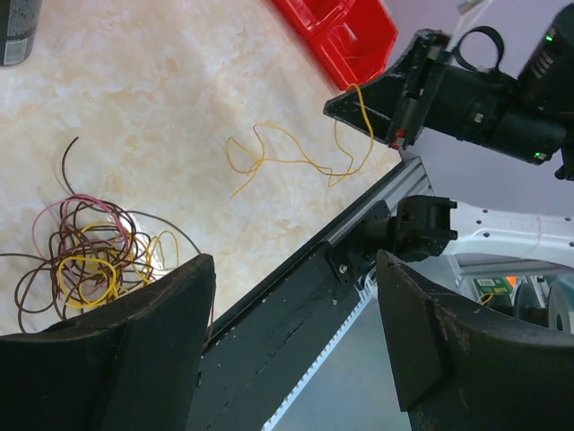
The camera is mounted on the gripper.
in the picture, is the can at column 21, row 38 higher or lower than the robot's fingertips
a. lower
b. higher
b

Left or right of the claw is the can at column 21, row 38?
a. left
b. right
a

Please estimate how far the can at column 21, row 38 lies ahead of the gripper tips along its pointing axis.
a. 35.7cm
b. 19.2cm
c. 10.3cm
b

